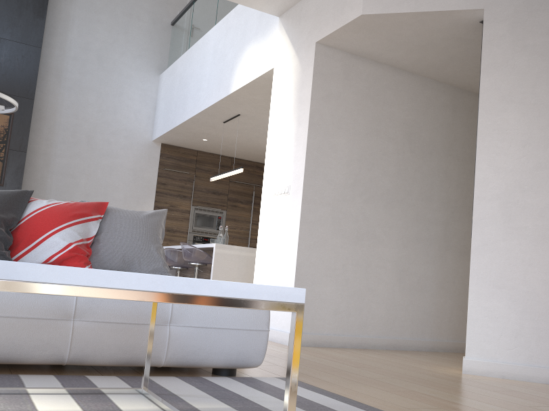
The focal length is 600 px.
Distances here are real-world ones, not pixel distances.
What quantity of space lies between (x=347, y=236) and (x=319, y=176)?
56 cm

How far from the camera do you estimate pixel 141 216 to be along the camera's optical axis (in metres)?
3.43

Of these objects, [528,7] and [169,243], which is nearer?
[528,7]

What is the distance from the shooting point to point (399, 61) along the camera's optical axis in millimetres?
5274

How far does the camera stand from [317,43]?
5039 mm

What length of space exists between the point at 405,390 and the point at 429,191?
288 centimetres

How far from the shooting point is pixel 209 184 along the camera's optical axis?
31.7ft

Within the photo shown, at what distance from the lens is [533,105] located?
399 centimetres

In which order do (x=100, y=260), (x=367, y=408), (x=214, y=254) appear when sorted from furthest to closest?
(x=214, y=254), (x=100, y=260), (x=367, y=408)

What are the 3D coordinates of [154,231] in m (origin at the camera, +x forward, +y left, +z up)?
(3.42, 0.68, -0.15)

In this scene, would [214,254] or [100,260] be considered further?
[214,254]

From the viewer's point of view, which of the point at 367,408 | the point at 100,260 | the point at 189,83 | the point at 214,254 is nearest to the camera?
the point at 367,408

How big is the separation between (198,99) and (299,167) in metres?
3.01

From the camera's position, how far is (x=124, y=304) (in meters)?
2.57

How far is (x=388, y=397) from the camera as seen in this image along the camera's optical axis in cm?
268

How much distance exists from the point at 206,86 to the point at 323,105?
8.85ft

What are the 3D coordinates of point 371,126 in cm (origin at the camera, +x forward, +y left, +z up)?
(524, -84, 69)

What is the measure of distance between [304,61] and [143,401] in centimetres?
371

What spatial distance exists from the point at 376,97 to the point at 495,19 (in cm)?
133

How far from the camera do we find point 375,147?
5242 mm

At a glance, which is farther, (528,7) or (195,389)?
(528,7)

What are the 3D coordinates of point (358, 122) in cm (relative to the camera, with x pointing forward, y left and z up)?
(518, -72, 72)

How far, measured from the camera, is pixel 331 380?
3015mm
